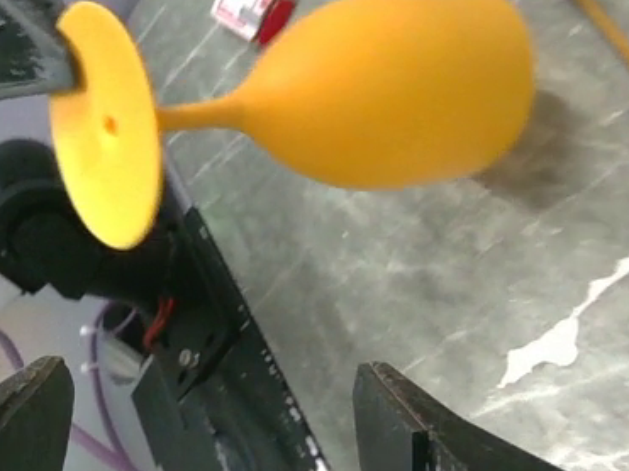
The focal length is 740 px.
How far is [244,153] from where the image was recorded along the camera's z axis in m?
0.486

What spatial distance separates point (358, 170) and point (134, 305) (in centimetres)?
26.9

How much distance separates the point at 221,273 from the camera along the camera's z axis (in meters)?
0.470

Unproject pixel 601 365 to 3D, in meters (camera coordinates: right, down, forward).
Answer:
(0.107, 0.049, 0.285)

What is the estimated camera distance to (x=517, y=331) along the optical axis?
313 millimetres

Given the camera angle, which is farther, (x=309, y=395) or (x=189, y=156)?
(x=189, y=156)

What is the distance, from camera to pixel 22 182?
0.408 m

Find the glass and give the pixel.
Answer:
(399,83)

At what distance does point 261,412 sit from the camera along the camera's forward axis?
16.16 inches

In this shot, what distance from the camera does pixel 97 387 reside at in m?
0.546

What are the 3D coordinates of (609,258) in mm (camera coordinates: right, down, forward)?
(112, 9, 294)

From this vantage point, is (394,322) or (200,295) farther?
(200,295)

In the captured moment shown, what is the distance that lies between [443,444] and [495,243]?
24.7 centimetres

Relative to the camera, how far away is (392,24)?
26.2cm

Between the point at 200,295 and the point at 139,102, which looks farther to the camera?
the point at 200,295

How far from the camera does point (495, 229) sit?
334 mm

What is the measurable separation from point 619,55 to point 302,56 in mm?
139

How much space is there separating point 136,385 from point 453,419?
43.7cm
